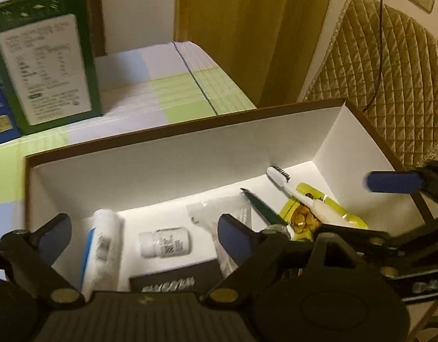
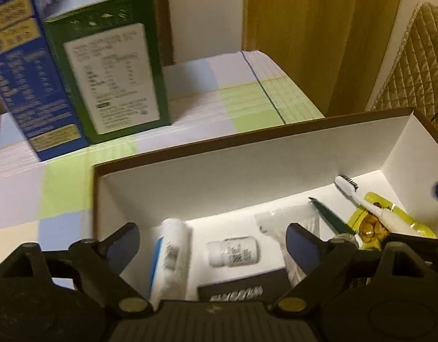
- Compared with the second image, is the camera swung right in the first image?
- yes
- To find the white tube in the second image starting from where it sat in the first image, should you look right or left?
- right
